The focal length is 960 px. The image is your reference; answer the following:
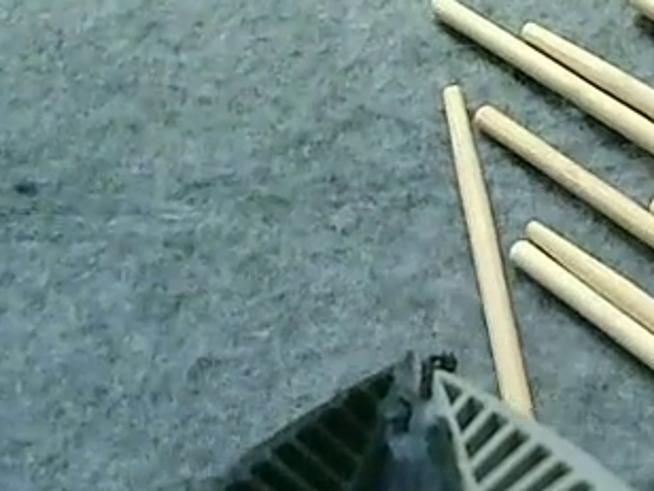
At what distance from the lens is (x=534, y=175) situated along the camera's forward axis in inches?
8.04

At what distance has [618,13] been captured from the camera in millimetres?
214

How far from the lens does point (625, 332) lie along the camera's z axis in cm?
18.0

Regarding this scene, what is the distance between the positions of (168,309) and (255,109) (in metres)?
0.052

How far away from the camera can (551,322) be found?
0.190 meters

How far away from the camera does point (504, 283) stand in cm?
19.5

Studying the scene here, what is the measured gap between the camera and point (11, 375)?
22.1 cm

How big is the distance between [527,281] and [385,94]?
5.8cm

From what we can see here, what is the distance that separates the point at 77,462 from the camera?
0.209m

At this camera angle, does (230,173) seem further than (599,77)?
Yes

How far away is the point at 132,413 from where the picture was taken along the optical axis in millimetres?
209

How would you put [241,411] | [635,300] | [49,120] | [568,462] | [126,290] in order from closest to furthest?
1. [568,462]
2. [635,300]
3. [241,411]
4. [126,290]
5. [49,120]

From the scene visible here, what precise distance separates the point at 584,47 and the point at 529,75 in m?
0.015

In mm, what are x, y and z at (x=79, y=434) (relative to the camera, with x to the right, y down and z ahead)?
(-52, 40, 211)

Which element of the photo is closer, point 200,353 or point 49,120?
point 200,353

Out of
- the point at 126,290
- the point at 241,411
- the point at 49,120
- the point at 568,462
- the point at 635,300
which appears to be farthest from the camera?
the point at 49,120

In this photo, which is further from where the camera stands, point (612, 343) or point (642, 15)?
point (642, 15)

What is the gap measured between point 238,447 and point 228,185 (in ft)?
0.200

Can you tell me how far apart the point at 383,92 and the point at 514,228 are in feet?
0.157

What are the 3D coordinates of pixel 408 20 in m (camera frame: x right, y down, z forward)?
(0.020, -0.054, 0.230)

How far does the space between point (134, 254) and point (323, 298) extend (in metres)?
0.047

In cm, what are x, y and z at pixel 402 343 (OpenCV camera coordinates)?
(1.6, 2.0, 19.8)

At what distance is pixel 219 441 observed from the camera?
20.1cm
